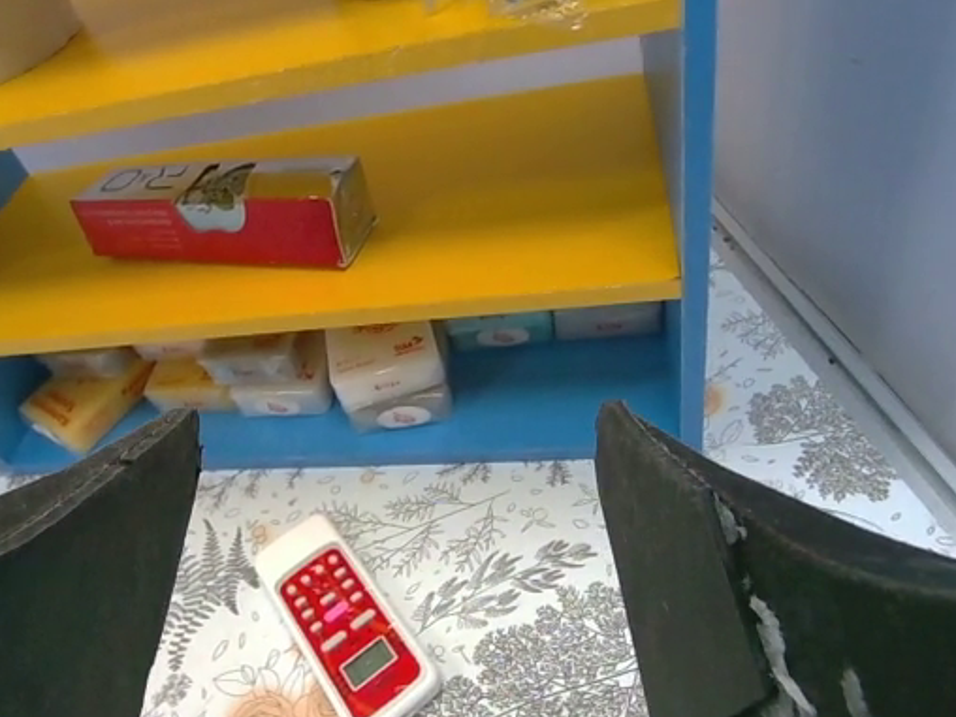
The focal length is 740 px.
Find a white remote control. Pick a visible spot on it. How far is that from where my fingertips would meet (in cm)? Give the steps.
Where the fingertips would meet: at (396, 427), depth ≈ 14.9 cm
White remote control: at (371, 667), depth ≈ 38.1 cm
Forward = object depth − fingertip depth = 38.1 − 14.9 = 23.2 cm
Right of the fingertips ≈ -1.5 cm
Down from the fingertips ≈ 15.4 cm
Straight-line distance = √(forward² + right² + down²) = √(23.2² + (-1.5)² + 15.4²) = 27.9 cm
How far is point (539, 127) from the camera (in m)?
0.46
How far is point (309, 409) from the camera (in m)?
0.51
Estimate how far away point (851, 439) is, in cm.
42.0
